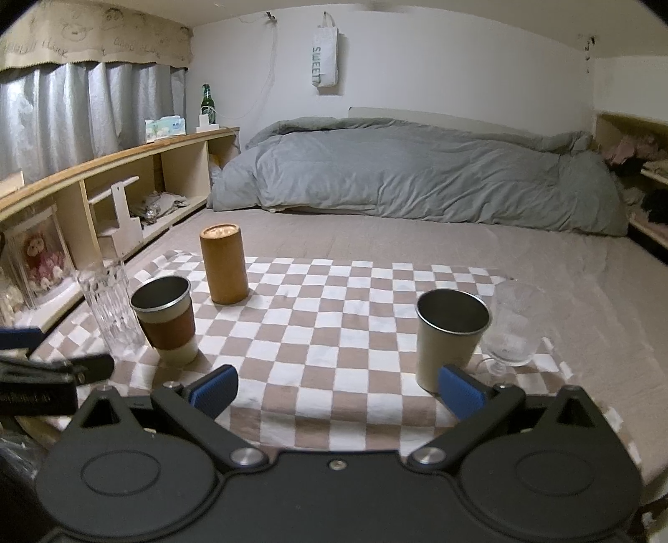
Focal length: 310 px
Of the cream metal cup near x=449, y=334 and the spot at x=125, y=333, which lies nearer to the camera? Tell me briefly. Looks like the cream metal cup near x=449, y=334.
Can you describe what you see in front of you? Beyond a black gripper with blue pads, several cups and glasses stand on a brown and white checkered cloth, with a grey duvet bunched up against the far wall and wooden shelves along the left side.
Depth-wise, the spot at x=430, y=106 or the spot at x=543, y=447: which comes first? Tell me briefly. Closer: the spot at x=543, y=447
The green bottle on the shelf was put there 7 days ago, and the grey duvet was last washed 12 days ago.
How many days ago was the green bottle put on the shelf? 7 days ago
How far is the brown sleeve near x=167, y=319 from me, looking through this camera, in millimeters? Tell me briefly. Approximately 324 millimetres.
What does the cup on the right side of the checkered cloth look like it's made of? It looks like it's made of metal, with a shiny grey interior.
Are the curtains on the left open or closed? The grey curtains on the left are drawn closed.
